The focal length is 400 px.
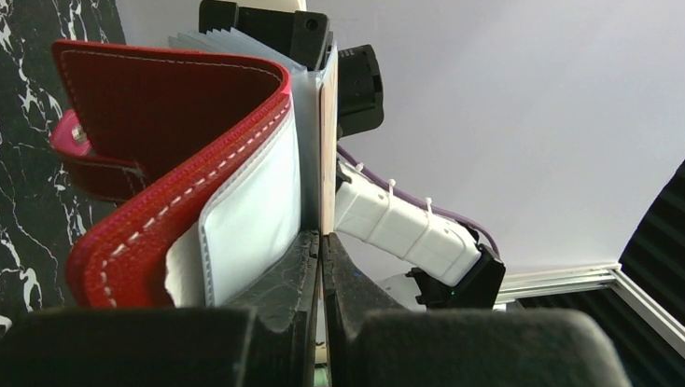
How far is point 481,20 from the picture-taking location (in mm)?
578

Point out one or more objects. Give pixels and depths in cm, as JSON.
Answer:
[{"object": "red card holder", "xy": [171, 103], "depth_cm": 12.8}, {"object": "dark ribbed panel", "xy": [684, 242], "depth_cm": 230.1}]

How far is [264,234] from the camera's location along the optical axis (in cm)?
10.6

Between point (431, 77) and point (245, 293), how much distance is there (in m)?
0.584

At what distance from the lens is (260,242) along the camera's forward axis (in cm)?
10.5

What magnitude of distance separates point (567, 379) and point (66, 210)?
0.408m

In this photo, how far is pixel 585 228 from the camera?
85.7 cm

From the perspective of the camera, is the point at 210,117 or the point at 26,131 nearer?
the point at 210,117

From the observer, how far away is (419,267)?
1.398ft

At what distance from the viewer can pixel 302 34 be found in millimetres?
241

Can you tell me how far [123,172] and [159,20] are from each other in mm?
473

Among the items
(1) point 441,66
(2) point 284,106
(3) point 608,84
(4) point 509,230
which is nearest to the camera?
(2) point 284,106

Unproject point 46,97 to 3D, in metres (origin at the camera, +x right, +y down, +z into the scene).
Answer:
(-0.248, -0.081, 0.324)

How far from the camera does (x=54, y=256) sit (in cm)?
32.0

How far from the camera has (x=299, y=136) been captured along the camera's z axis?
0.123 meters

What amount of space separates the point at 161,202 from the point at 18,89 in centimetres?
30.7

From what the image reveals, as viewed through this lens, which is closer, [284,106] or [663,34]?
[284,106]

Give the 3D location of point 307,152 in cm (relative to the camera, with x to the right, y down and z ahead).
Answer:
(-1.1, -1.3, 12.6)
